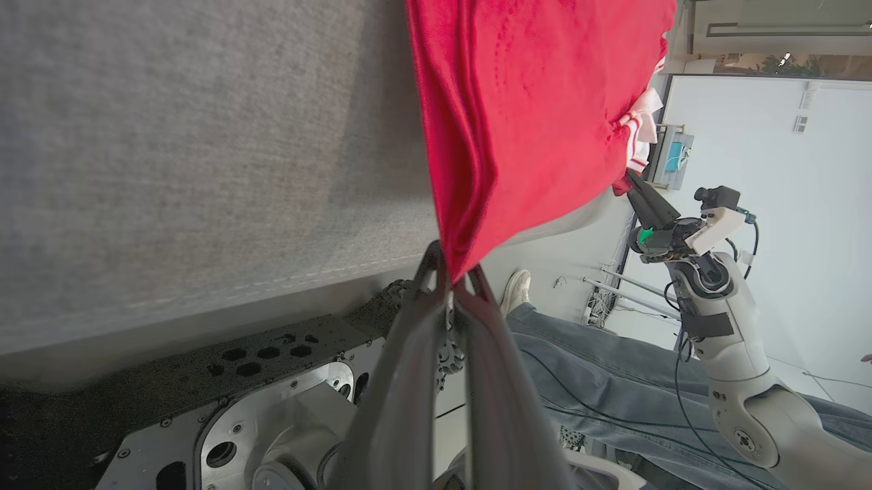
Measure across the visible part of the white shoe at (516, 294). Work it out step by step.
Real span ≈ 15.3 cm
Opposite edges: (513, 309), (524, 269)
Span in the image = √((524 − 513)² + (309 − 269)²) = 41 px
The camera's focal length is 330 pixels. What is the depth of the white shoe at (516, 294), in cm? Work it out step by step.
Depth = focal length × real span ÷ span in the image = 330 × 15.3 ÷ 41 = 123.1 cm
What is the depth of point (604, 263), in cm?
283.6
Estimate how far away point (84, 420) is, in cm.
25.8
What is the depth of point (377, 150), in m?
0.11
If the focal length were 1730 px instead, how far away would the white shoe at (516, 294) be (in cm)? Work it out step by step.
Depth = focal length × real span ÷ span in the image = 1730 × 15.3 ÷ 41 = 645.6 cm
